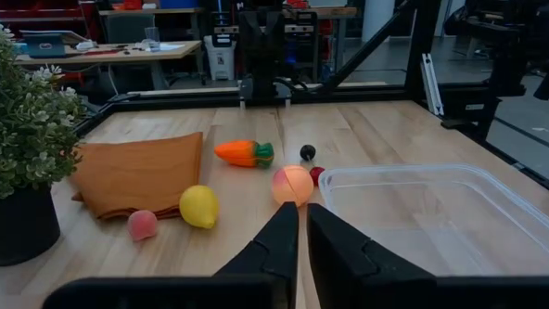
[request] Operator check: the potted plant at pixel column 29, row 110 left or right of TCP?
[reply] left
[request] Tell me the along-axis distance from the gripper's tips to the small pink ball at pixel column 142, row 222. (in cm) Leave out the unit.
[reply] 18.7
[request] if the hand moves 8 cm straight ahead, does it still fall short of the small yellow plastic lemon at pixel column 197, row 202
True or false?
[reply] True
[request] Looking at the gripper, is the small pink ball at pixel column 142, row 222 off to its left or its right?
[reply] left
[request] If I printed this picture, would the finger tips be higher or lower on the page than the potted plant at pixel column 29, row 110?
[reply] Lower
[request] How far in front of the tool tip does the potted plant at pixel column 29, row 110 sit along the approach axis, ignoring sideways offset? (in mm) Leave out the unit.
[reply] 144
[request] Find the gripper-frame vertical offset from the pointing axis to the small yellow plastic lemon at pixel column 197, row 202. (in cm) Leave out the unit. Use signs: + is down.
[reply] 9.1
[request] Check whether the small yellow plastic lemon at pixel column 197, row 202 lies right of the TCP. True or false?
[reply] False
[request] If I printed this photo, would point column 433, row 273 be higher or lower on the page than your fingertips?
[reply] Lower
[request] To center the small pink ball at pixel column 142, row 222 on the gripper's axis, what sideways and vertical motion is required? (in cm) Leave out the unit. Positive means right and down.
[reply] [-15.5, 11.0]
